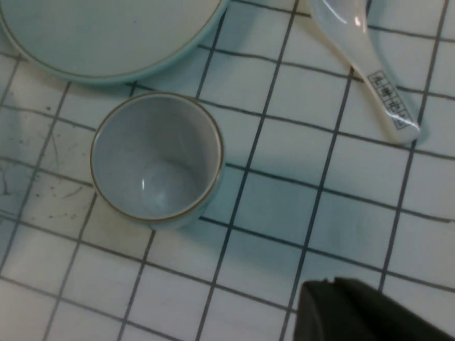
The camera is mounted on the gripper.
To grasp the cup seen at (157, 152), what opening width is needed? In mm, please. Maybe 75 mm.
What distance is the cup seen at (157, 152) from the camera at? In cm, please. 30.9 cm.
